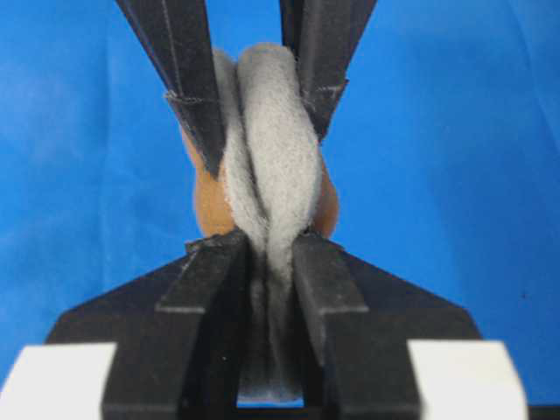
Euclidean distance the point at column 539, row 364 to the point at column 452, row 211 (cm) = 9.8
additional distance the point at column 521, row 194 beyond the sponge at column 274, row 157 (cm) = 19.6
measured distance the point at column 521, row 194 to the sponge at column 274, row 157 (cm) = 24.7
the point at column 452, row 211 depth (from camera) (cm) = 34.5
